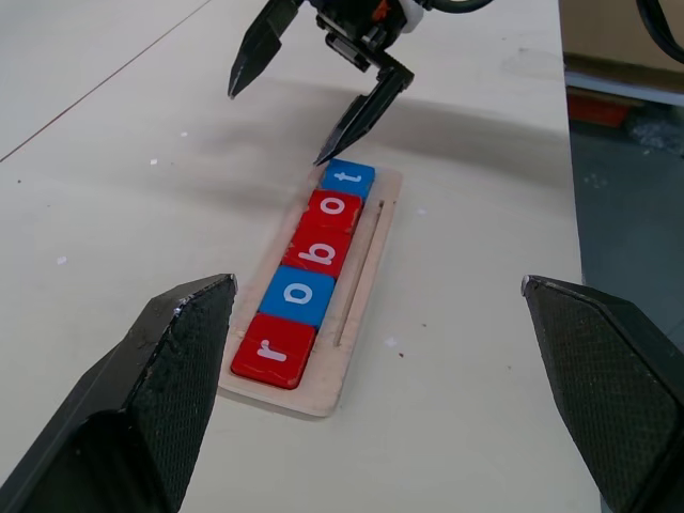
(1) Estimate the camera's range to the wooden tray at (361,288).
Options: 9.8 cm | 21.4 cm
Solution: 21.4 cm
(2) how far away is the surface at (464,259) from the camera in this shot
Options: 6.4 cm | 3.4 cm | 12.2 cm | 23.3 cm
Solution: 23.3 cm
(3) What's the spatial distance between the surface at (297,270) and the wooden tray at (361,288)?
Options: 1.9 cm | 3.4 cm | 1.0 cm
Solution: 3.4 cm
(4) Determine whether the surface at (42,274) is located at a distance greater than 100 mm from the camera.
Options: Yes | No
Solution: Yes
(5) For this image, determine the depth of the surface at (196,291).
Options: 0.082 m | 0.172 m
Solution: 0.082 m
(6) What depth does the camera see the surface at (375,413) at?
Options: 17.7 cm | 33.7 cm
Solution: 17.7 cm
